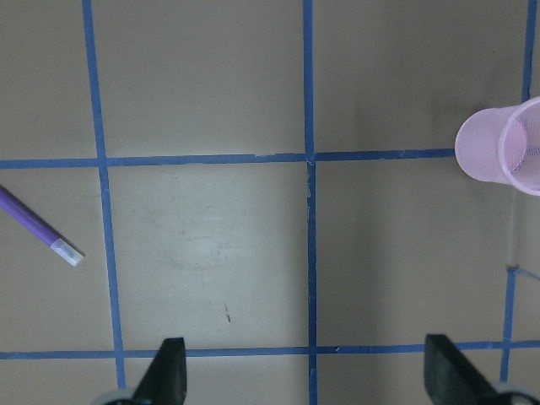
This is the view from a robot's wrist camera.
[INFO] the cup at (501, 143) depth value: 34.7 cm
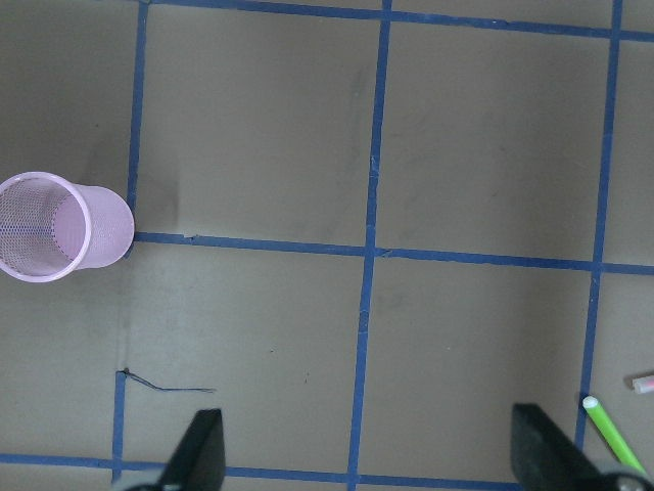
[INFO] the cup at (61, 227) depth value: 47.6 cm
